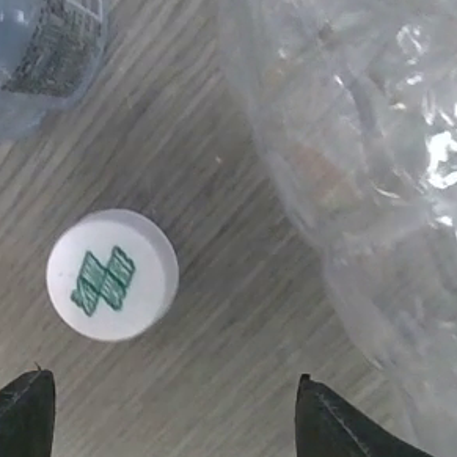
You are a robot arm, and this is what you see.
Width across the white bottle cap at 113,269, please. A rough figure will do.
3 cm

